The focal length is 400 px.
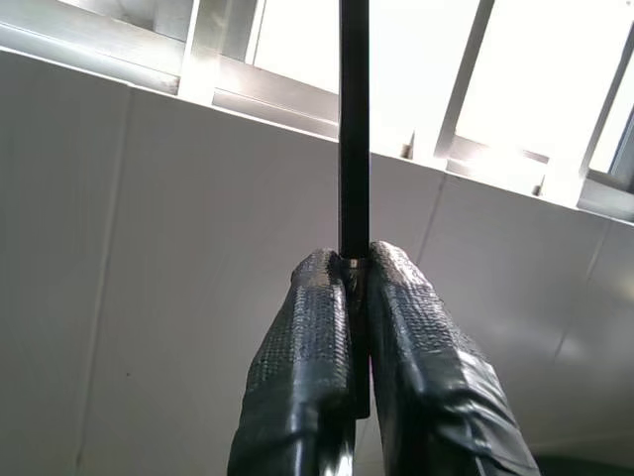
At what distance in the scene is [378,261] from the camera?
3.46 inches

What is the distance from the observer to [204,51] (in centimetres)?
26.3

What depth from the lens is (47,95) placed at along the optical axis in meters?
0.192

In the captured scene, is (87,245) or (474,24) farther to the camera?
(474,24)

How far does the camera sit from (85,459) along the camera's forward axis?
25.1 cm

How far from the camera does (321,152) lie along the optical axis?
10.02 inches

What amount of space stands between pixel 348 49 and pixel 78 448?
28.2 centimetres

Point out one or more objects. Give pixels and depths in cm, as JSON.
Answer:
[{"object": "chopstick", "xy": [354, 130], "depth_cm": 9.0}]

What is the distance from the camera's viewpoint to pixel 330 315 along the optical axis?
6.6 cm

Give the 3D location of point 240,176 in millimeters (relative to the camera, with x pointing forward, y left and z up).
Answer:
(239, 46, 34)

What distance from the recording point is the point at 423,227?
0.302 meters

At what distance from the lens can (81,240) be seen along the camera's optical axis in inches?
8.53

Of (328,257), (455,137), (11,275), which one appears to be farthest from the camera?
(455,137)

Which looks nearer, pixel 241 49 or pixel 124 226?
pixel 124 226

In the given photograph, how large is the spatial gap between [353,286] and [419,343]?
1.17 inches

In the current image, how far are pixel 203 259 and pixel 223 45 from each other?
152 mm

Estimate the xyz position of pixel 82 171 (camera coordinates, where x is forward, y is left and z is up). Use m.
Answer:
(0.207, 0.121, 0.032)

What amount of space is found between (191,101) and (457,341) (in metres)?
0.201
